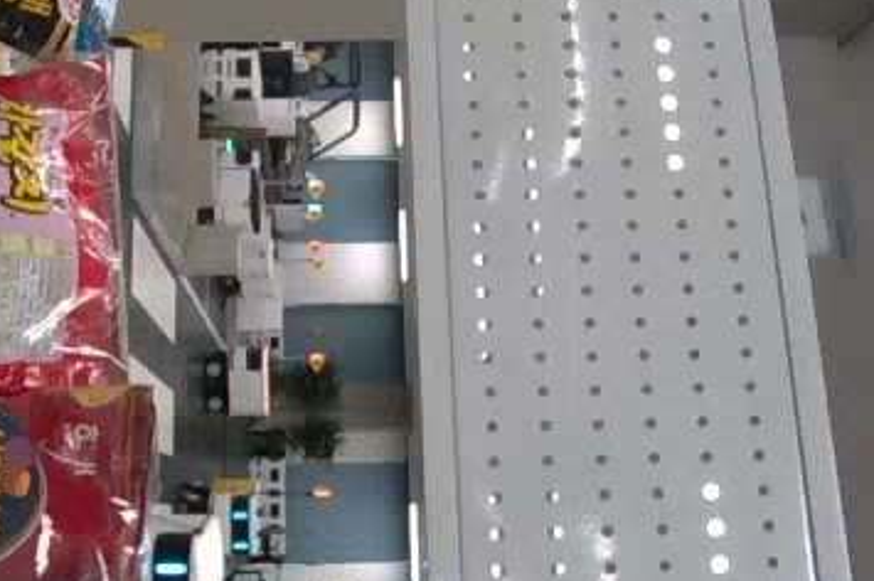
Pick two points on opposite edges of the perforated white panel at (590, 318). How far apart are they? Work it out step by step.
Actual size ≈ 19.2 cm
Endpoints: (414, 328), (812, 306)
Apparent size = √((812 − 414)² + (328 − 306)²) = 399 px
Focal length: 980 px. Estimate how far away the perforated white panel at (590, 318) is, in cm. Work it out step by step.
Distance = focal length × actual size ÷ apparent size = 980 × 19.2 ÷ 399 = 47.2 cm
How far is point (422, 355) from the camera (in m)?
0.453
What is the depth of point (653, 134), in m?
0.481
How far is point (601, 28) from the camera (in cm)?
49.3
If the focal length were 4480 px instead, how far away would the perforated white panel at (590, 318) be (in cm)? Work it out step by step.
Distance = focal length × actual size ÷ apparent size = 4480 × 19.2 ÷ 399 = 215.6 cm
